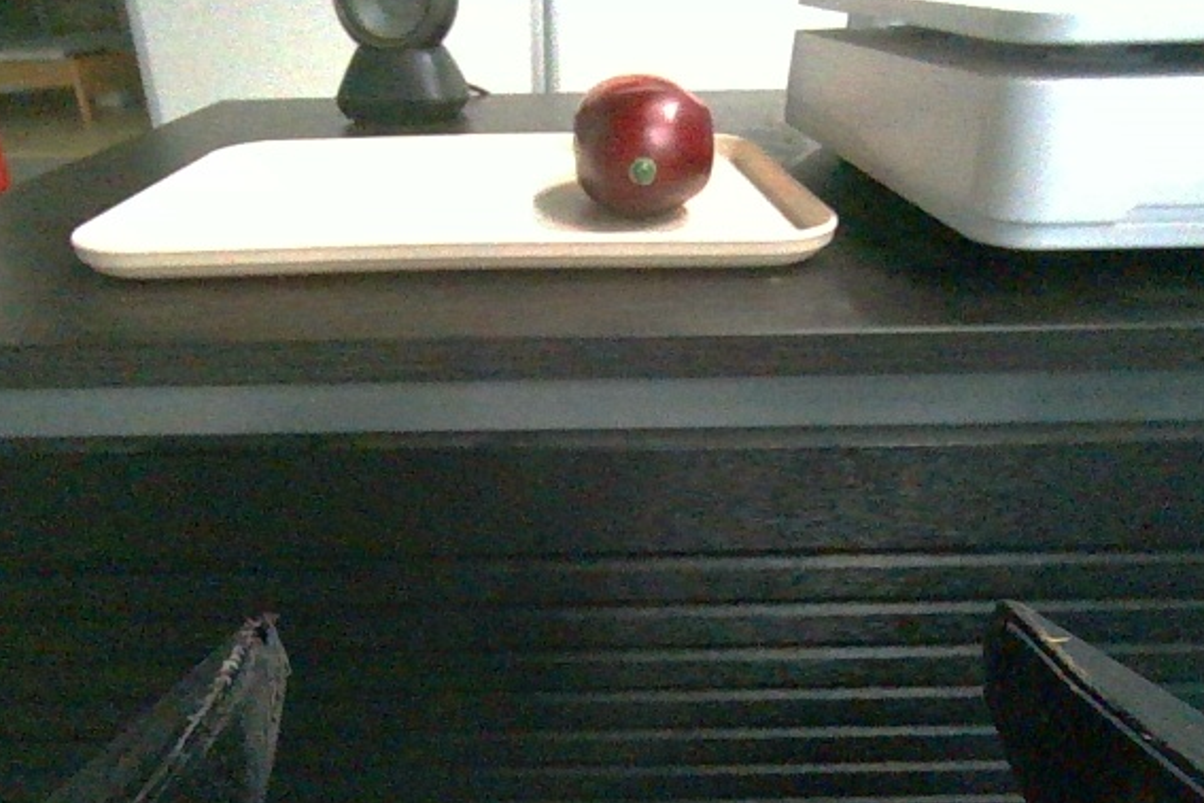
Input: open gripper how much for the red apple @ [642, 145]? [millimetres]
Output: Approximately 59 millimeters
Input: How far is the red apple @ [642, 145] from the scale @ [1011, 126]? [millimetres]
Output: Approximately 136 millimeters
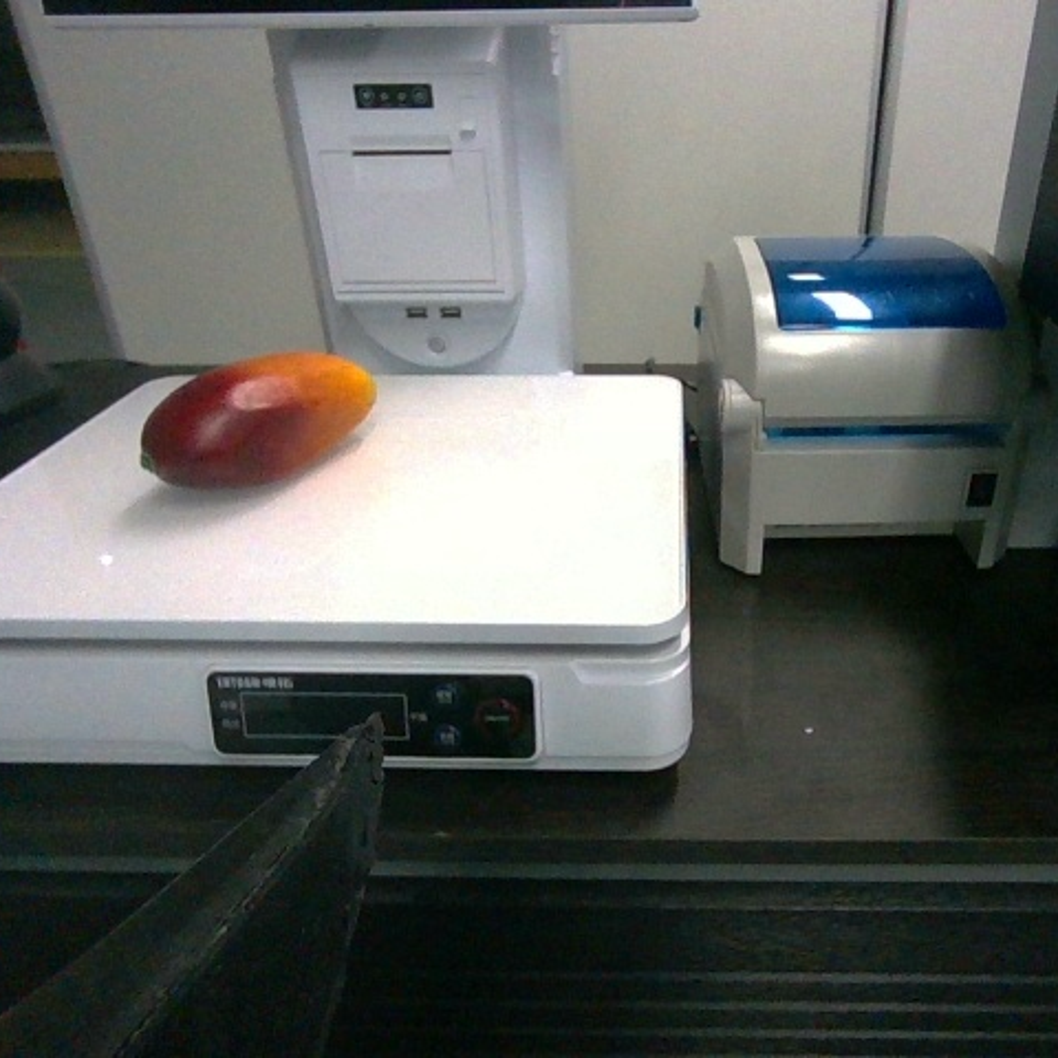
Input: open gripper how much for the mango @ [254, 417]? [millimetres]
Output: Approximately 59 millimeters
